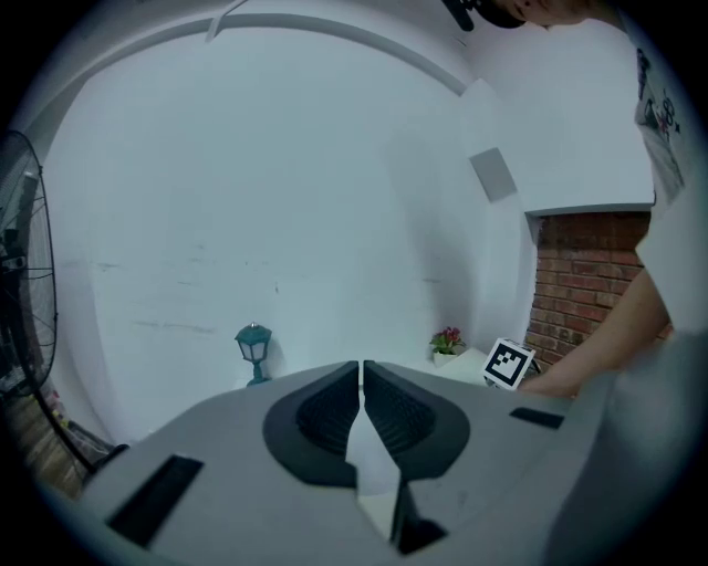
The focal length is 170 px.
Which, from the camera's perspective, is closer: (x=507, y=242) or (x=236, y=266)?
(x=236, y=266)

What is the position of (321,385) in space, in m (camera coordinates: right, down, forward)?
(-0.018, 0.052, 0.074)

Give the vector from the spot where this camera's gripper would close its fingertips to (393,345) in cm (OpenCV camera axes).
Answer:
(11.1, 15.7, 40.7)

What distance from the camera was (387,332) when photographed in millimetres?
504

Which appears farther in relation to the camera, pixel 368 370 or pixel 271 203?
pixel 271 203

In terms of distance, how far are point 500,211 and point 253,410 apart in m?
0.97

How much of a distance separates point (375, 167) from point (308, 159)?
0.20 m

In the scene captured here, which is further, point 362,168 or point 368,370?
point 362,168

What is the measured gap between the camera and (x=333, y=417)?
7.5 centimetres

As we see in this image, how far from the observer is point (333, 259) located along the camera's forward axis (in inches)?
16.81

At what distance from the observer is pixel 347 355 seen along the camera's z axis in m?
0.47

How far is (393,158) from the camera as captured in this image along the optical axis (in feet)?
1.50

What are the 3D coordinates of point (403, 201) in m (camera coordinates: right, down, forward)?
(0.145, -0.248, 0.483)

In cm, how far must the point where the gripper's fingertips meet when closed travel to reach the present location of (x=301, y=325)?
34.5

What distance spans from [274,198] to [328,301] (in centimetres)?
29.4

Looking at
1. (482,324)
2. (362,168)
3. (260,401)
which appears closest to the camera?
(260,401)

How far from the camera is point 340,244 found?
430 mm

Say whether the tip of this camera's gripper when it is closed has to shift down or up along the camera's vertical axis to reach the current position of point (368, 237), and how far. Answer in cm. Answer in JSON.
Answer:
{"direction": "up", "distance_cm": 17.6}

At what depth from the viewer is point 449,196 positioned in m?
0.55

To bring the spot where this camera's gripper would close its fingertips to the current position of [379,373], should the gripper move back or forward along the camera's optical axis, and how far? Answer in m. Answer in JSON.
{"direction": "back", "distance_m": 0.021}

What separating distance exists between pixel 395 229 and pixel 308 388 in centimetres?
48.2

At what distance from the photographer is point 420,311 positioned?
0.54 meters

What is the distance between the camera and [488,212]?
0.65 meters

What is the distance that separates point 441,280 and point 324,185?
1.622ft

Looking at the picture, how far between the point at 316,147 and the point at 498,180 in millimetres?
759

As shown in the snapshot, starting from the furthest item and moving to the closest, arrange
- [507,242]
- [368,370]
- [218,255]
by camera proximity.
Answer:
[507,242] → [218,255] → [368,370]

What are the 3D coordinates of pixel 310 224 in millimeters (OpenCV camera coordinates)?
(-117, -141, 399)
